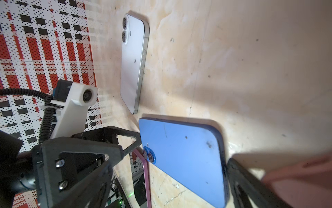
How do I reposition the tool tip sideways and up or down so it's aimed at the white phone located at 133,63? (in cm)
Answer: 5.2 left / 5.5 up
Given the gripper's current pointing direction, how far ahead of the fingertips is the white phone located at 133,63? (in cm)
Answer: 12.8
